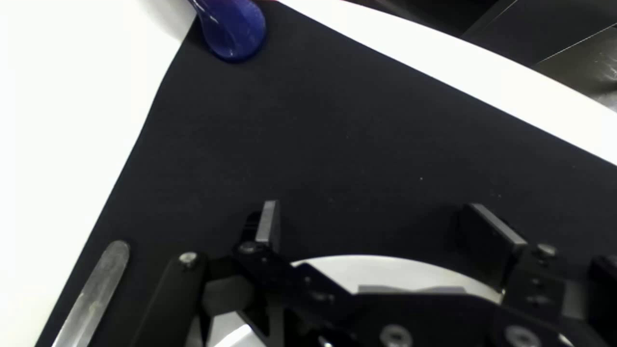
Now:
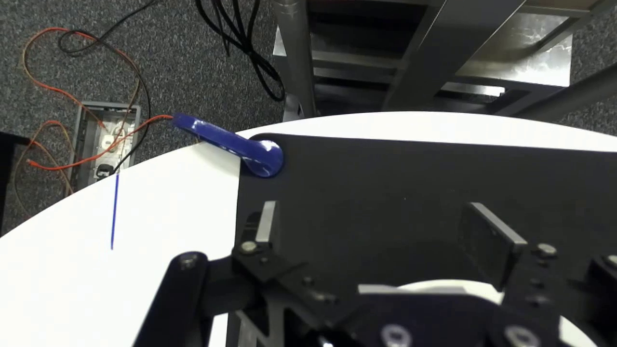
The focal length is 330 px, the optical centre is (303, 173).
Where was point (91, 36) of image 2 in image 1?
out of view
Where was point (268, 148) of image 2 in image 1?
[244, 10]
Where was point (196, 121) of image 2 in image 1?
out of view
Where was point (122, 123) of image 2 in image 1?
out of view
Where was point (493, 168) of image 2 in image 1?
[577, 188]
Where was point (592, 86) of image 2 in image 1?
out of view
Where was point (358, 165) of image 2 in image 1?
[374, 99]
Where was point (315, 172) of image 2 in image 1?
[303, 83]
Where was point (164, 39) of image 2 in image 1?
out of view
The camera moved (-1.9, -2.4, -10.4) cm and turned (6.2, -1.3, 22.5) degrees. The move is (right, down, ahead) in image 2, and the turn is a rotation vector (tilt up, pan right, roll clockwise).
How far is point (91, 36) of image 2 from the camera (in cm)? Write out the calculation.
Same point in image 1: out of view, so can't triangulate
Depth by eye ≈ 111.1 cm
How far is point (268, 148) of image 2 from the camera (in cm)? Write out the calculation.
Same point in image 1: (244, 10)
Lens distortion: small
With the camera's turn undone = (244, 10) rotated by (-6.2, 1.3, -22.5) degrees = (205, 84)
Parallax in y = 84 - 148 = -64 px
Pixels from centre = 84 - 173 = -89 px
Depth = (focal length * move down - pixels from centre * move ahead) / parallax = (330 * (-2.4) - (-89) * (-10.4)) / (-64) = (-792 - 925.6) / (-64) = -1717.6 / (-64) = 26.8 cm
